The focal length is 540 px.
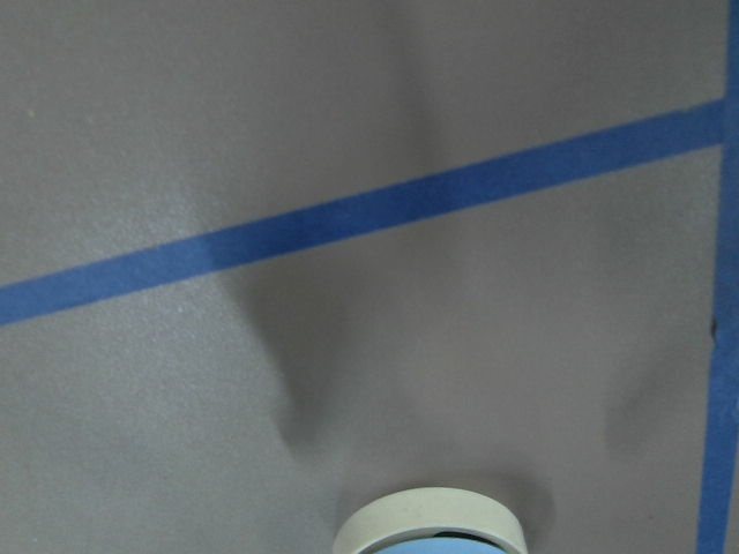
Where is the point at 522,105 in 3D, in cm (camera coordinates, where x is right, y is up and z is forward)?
(3.5, 4.0, 12.4)

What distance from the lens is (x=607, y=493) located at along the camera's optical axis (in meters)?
0.18

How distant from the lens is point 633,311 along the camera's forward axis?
151mm

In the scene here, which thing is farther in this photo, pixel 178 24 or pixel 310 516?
pixel 310 516

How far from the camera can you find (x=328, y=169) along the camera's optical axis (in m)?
0.13

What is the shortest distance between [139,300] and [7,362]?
0.151 feet

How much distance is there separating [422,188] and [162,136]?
0.06m

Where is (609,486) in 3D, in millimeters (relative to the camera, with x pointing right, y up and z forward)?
(81, -70, 182)

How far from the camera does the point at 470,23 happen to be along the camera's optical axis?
4.45 inches

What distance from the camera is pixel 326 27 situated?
112 mm

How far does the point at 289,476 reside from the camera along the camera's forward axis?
17.8 centimetres

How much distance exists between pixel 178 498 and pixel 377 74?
0.15m

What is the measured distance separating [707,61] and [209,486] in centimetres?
18.6

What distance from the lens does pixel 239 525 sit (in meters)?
0.19

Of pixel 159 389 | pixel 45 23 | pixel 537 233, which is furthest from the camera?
pixel 159 389

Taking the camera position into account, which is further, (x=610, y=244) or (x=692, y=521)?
(x=692, y=521)

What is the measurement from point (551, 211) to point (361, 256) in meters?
0.05

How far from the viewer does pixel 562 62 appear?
120 millimetres

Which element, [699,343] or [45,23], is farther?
[699,343]

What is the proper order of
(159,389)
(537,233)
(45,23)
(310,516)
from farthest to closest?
1. (310,516)
2. (159,389)
3. (537,233)
4. (45,23)

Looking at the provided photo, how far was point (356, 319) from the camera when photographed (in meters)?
0.15

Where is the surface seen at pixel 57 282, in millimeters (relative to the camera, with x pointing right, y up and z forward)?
(-83, -1, 143)

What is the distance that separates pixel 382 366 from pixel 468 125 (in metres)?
0.07
